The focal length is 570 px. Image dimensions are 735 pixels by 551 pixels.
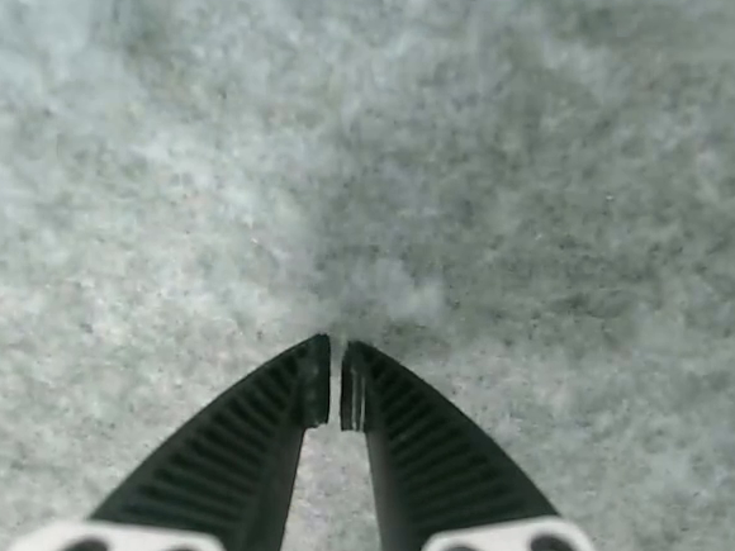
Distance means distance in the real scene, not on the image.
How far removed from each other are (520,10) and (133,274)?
0.291 feet

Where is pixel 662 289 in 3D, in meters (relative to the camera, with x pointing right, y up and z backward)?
(0.060, -0.003, -0.115)

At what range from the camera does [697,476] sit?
0.137 m

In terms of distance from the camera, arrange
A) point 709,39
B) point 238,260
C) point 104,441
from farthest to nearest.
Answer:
1. point 104,441
2. point 238,260
3. point 709,39

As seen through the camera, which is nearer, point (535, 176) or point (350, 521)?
point (535, 176)

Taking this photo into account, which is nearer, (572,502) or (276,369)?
(276,369)

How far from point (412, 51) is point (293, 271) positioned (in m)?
0.048

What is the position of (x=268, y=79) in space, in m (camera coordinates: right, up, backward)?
(-0.017, 0.034, -0.100)

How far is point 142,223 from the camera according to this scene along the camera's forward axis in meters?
0.113

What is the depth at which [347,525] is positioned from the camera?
0.485 ft

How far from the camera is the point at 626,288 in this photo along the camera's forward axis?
11.5cm

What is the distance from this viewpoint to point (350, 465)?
0.456 ft

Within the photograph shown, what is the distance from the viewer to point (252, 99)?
102 millimetres

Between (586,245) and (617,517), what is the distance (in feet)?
0.252

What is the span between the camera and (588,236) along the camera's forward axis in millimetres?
110

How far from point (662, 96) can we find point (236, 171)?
0.254 ft

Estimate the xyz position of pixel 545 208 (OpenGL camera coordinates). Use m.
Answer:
(0.034, 0.013, -0.108)

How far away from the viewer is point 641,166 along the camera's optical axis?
10.4 cm

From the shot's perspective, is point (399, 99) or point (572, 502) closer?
point (399, 99)

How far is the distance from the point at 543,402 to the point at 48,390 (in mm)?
112

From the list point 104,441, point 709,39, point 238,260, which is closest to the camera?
point 709,39

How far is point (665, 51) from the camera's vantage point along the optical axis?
95mm
